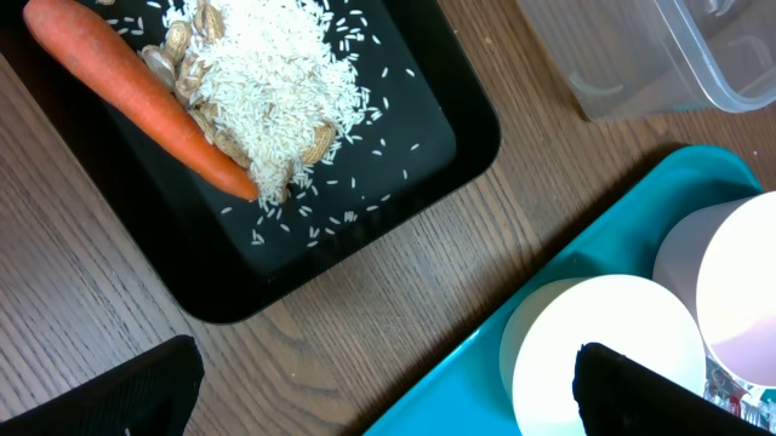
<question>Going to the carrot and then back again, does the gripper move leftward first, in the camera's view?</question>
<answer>Yes</answer>
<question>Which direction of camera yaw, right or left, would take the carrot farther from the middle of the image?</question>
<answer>Right</answer>
